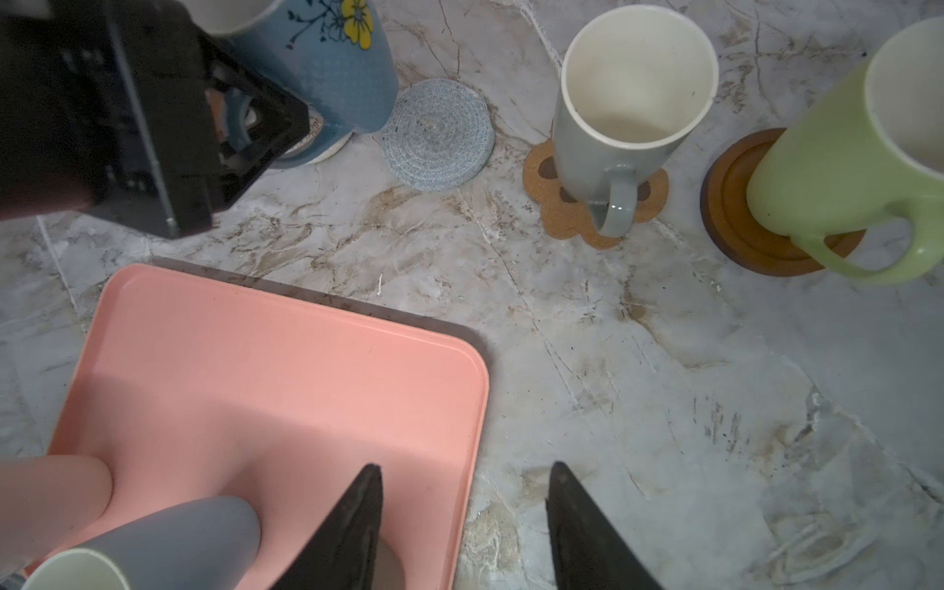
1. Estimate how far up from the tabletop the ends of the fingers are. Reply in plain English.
The drop is 7.0 in.
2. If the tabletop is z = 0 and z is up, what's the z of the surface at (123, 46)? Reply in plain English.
It's 8.5 in up.
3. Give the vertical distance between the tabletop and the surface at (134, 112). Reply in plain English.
It's 8.1 in up.
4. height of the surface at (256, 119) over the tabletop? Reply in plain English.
Its height is 5.6 in.
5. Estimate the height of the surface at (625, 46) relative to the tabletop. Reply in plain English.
Its height is 3.6 in.
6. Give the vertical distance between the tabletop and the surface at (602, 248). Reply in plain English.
It's 0.0 in up.
